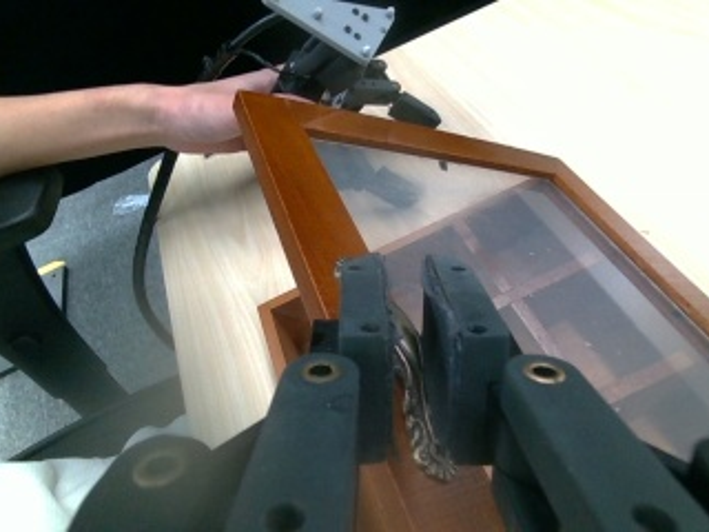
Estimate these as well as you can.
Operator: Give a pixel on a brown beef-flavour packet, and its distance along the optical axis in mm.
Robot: not found
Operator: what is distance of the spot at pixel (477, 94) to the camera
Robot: roughly 432 millimetres
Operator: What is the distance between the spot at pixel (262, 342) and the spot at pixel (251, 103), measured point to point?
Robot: roughly 171 millimetres
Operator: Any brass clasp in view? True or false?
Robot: true
